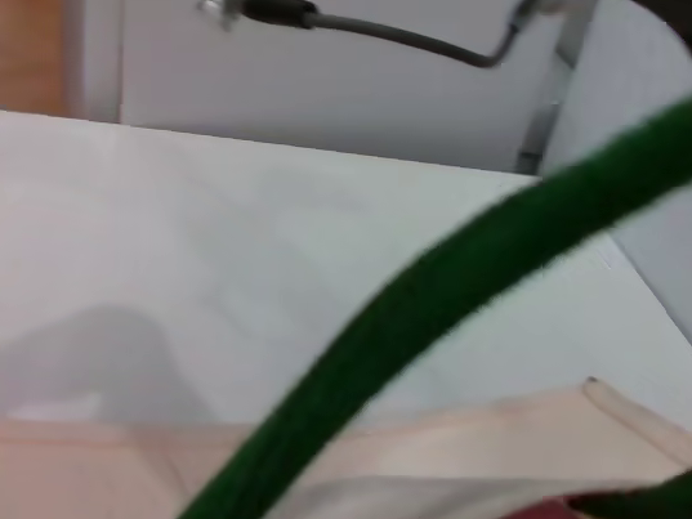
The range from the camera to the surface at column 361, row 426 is 16.5 inches.
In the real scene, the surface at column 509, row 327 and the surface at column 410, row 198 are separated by 6.7 inches, point to point.
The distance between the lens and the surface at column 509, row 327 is 20.5 inches.
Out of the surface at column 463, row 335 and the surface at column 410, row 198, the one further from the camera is the surface at column 410, row 198.
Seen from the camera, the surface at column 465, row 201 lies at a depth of 26.1 inches.
